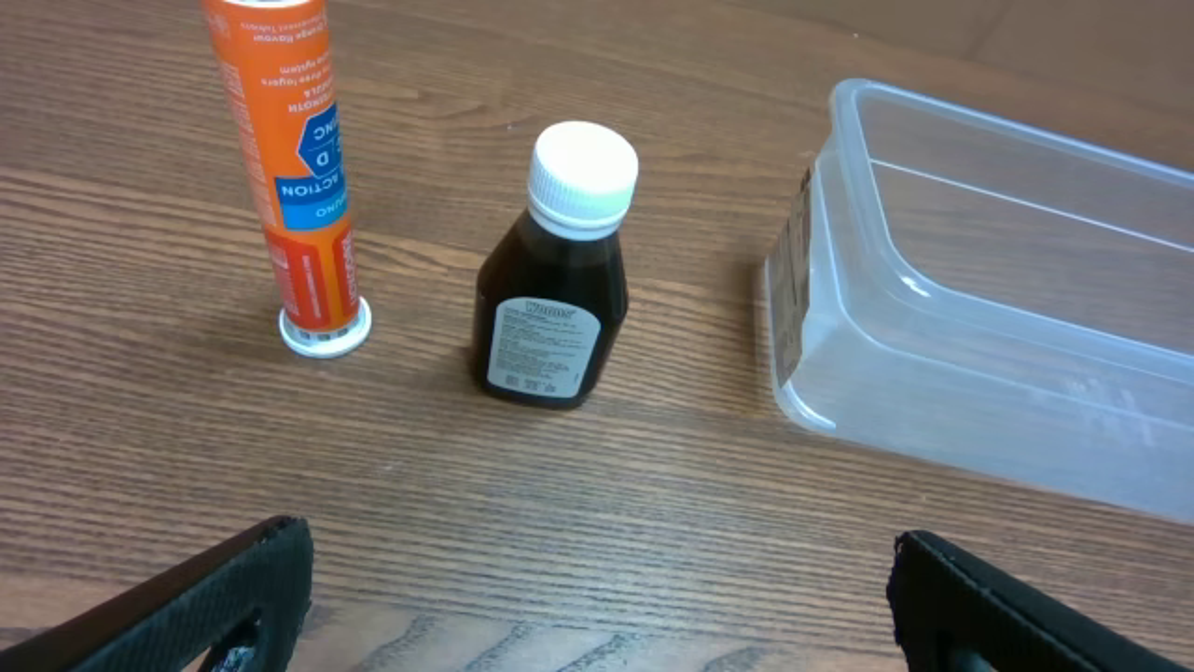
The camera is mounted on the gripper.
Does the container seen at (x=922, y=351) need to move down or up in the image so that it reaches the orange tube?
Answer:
up
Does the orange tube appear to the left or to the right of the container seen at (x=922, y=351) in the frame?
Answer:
left
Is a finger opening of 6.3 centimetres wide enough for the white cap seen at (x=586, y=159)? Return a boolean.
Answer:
true
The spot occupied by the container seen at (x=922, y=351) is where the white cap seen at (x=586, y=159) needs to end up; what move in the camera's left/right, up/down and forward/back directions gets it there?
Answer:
right: 11.5 centimetres, down: 5.3 centimetres, forward: 4.5 centimetres
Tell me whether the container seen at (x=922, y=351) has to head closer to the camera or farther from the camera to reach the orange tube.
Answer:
closer
